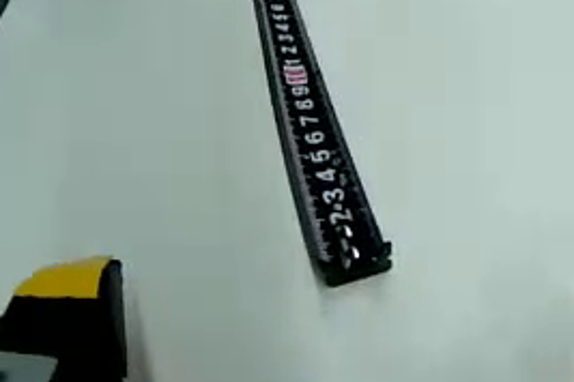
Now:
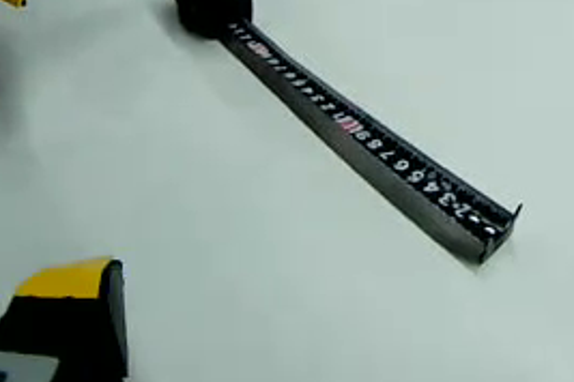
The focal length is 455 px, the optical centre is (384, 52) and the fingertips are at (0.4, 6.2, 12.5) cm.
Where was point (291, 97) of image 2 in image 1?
[265, 31]
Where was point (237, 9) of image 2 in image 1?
out of view
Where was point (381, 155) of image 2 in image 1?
[301, 120]
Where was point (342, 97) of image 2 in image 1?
[309, 43]
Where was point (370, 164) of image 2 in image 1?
[285, 127]
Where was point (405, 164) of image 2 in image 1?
[319, 137]
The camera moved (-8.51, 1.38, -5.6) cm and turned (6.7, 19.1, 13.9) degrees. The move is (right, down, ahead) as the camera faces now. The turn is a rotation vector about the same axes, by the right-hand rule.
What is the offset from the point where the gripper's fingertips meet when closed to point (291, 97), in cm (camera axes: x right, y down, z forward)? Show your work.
Match in image 1: (265, 31)
Lens distortion: small
Corrected for the turn = (265, 31) rotated by (-6.7, -19.1, -13.9) degrees = (85, 140)
Shift in x = 85 - 291 = -206 px
Pixels from centre = 85 - 384 = -299 px
Depth = (focal length * move right - pixels from centre * move ahead) / shift = (455 * (-8.51) - (-299) * (-5.6)) / (-206) = (-3872.05 - 1674.4) / (-206) = -5546.45 / (-206) = 26.9 cm
Right of the camera = (x - centre x) * depth / focal length = (291 - 384) * 26.9 / 455 = -5.5 cm
Down from the camera = (y - centre y) * depth / focal length = (97 - 52) * 26.9 / 455 = 2.7 cm
Offset = (right, down, depth) - fingertips = (-5.5, 2.7, 26.9) - (0.4, 6.2, 12.5) = (-5.9, -3.5, 14.4) cm
Between the fingers? no
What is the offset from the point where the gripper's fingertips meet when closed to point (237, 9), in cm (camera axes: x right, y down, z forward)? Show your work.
Match in image 1: out of view, so can't triangulate
Depth by eye ~ 32.6 cm
Right of the camera ~ -11.0 cm
Down from the camera ~ -3.2 cm
Offset = (right, down, depth) - fingertips = (-11.0, -3.2, 32.6) - (0.4, 6.2, 12.5) = (-11.4, -9.4, 20.1) cm
Between the fingers? no
